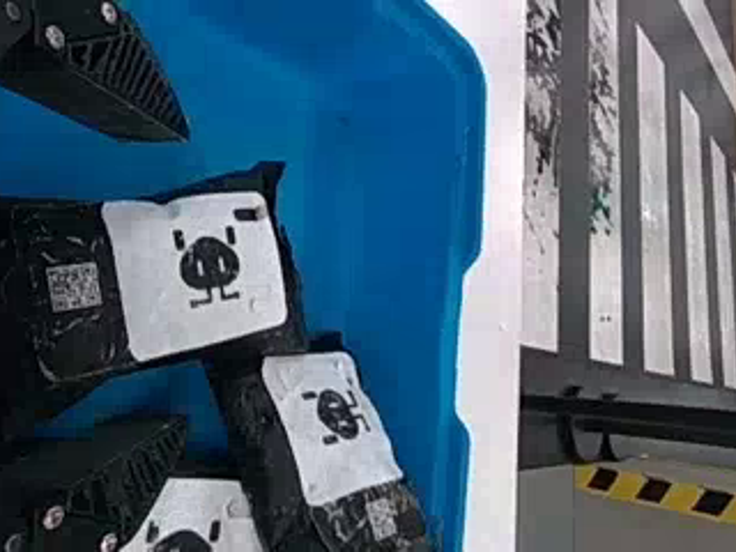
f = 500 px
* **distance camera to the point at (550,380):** 79.2 inches.
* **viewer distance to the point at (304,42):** 10.1 inches.
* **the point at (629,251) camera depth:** 109.5 inches.
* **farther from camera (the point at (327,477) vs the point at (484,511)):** The point at (484,511).
